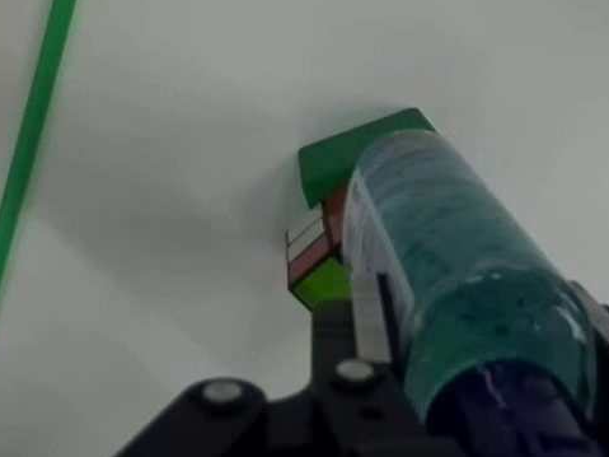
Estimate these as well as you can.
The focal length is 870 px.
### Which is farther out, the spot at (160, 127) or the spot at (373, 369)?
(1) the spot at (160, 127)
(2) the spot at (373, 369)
1

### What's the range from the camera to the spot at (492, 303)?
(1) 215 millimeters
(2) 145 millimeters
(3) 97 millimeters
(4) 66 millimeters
2

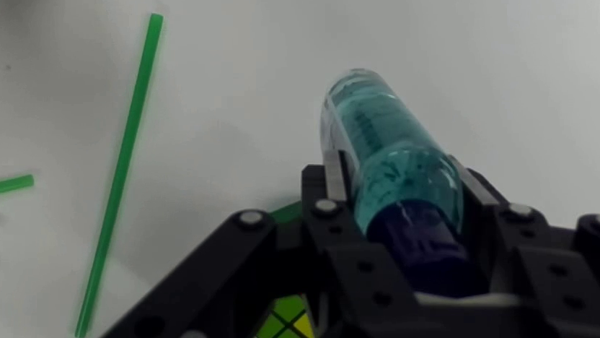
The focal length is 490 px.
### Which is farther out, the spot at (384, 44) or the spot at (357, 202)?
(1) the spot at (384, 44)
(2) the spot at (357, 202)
1

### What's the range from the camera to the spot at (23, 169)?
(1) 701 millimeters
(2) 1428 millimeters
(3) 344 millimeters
3

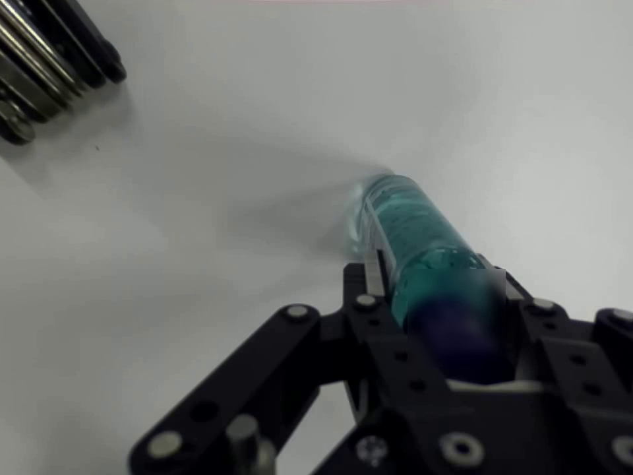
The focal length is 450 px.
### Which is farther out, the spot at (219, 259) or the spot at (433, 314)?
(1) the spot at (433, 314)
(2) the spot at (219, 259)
2

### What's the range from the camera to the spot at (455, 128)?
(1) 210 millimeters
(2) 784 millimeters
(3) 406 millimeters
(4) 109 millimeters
1

